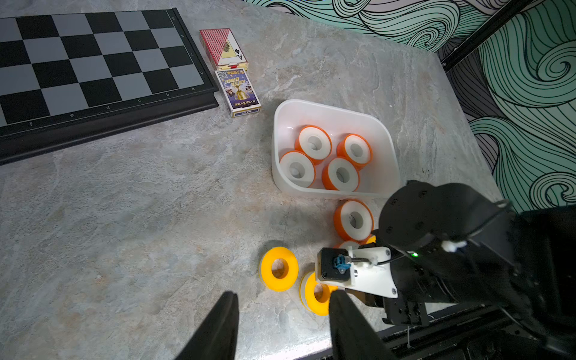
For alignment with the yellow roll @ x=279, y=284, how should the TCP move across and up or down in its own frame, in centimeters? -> left 0.8 centimeters / down 17.5 centimeters
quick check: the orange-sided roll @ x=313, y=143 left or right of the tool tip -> right
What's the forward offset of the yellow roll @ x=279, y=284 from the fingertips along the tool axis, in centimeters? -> about 14.4 centimeters
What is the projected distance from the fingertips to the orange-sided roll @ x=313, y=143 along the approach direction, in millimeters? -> about 345 millimeters
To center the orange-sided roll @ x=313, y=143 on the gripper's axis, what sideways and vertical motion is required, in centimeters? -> right 5.9 centimeters / down 3.1 centimeters
